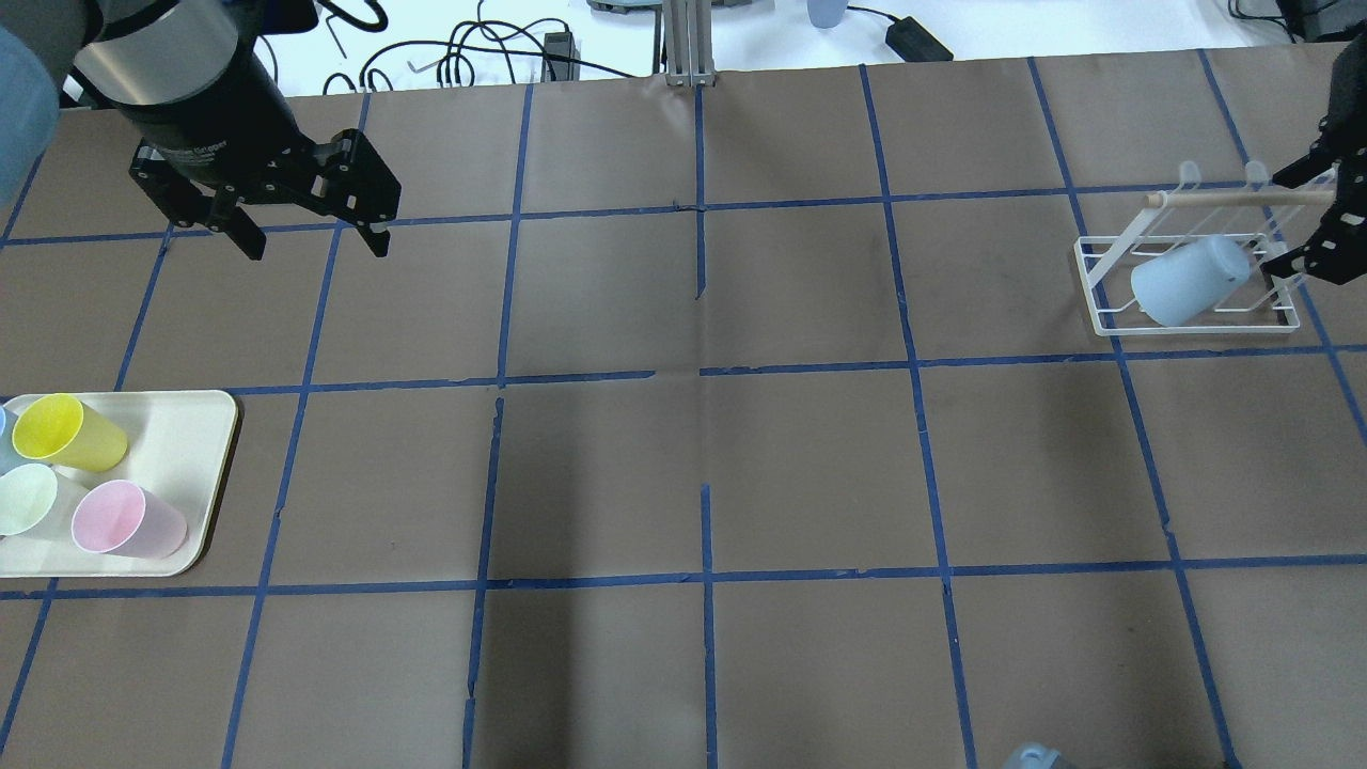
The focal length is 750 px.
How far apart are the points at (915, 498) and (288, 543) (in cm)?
69.2
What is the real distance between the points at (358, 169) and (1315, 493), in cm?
96.2
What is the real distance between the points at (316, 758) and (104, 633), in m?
0.285
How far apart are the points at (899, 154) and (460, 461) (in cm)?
68.7
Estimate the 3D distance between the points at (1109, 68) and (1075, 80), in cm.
5.0
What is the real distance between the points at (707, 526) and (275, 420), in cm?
53.4
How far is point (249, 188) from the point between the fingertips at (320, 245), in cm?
8.0
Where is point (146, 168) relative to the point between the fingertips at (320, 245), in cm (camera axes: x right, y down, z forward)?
-5.9, -2.9, -9.5
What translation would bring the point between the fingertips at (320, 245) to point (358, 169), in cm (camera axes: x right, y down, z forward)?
6.7, -3.0, -9.0
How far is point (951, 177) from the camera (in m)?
0.982
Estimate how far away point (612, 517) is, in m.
0.818
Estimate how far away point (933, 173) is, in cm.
98.5
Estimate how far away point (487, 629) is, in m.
0.775
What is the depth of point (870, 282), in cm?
92.0
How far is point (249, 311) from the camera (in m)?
0.955
